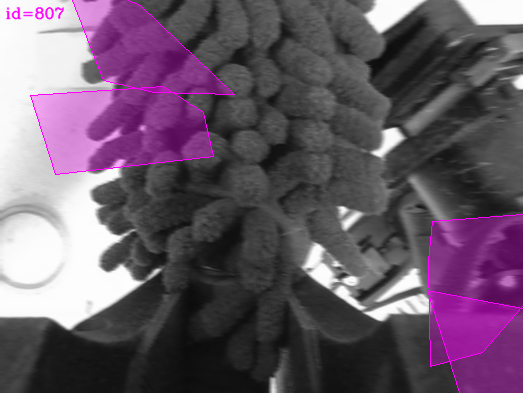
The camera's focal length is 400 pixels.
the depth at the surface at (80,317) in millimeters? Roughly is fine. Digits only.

399

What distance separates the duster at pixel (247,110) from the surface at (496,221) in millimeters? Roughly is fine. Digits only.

119

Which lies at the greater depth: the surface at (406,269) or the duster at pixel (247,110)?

surface at (406,269)

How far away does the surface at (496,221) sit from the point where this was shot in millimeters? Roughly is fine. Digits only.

162

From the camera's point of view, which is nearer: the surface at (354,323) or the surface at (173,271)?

surface at (354,323)

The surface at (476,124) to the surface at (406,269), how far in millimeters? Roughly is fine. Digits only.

265

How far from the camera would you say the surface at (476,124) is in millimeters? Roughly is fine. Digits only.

160

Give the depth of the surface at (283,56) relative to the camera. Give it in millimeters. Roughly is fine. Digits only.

103

